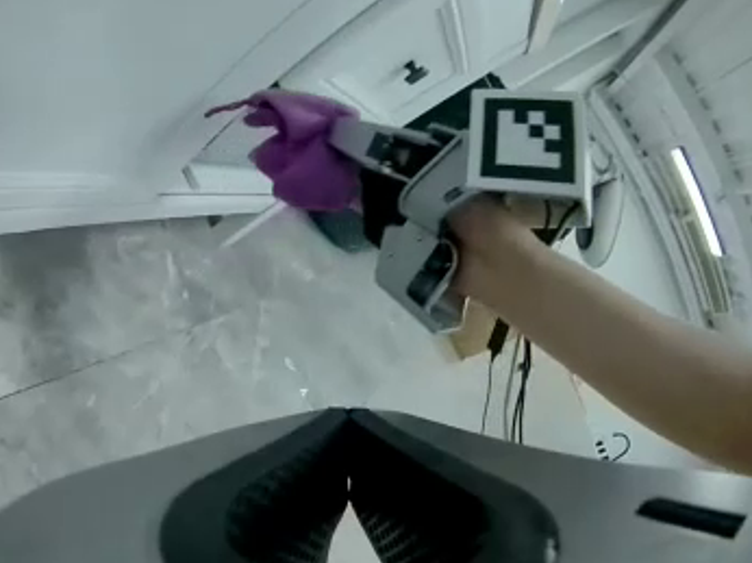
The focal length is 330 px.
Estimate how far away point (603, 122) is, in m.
3.39
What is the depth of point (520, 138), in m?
0.16
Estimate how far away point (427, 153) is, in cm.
20.1
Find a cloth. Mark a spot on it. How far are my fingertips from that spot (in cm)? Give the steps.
Where the fingertips would meet: pixel (366, 401), depth ≈ 11.0 cm
Cloth: pixel (307, 172), depth ≈ 26.9 cm
Ahead = object depth − fingertip depth = 26.9 − 11.0 = 15.9 cm
Right of the fingertips ≈ -3.8 cm
Down from the fingertips ≈ -11.8 cm
Straight-line distance = √(ahead² + right² + down²) = √(15.9² + (-3.8)² + (-11.8)²) = 20.2 cm
